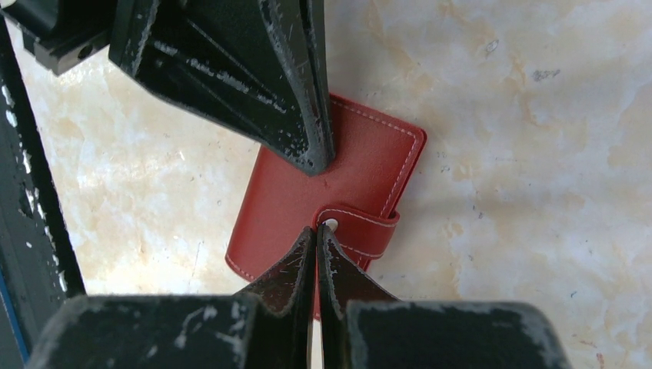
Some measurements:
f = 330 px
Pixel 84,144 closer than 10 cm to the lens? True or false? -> False
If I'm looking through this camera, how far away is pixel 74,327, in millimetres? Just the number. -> 31
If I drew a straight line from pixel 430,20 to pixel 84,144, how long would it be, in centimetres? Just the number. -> 22.9
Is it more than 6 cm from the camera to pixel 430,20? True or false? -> True
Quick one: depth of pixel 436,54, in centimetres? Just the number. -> 15.4
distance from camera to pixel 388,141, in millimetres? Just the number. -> 142
